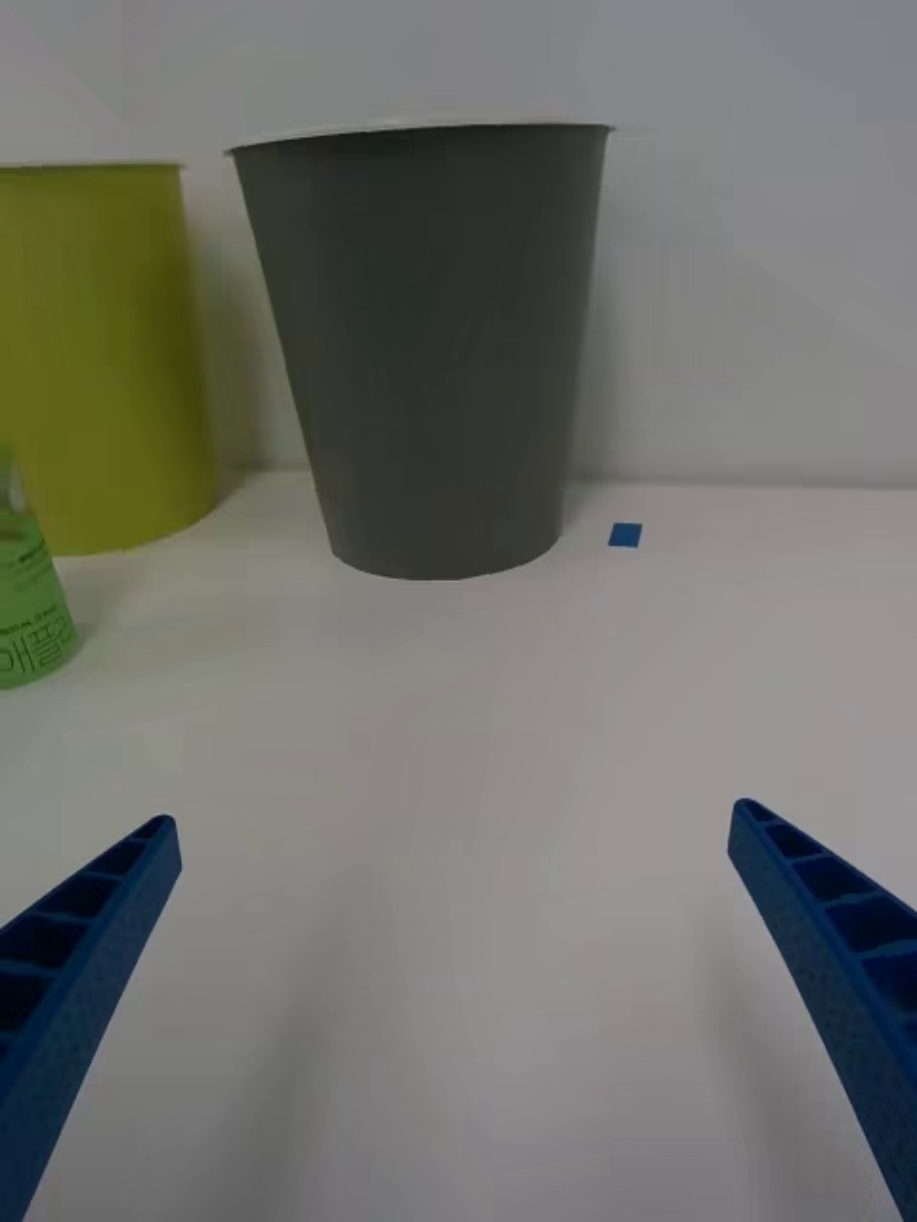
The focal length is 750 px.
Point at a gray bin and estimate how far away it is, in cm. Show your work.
Pixel: (430, 346)
Edges: (418, 128), (434, 580)
Apparent span = sqrt((434 - 418)^2 + (580 - 128)^2) = 452 px
Physical span ≈ 22.7 cm
Depth = focal length * physical span / apparent span = 750 * 22.7 / 452 = 37.7 cm
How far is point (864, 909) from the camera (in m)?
0.121
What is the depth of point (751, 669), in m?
0.351
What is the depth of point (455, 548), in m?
0.436
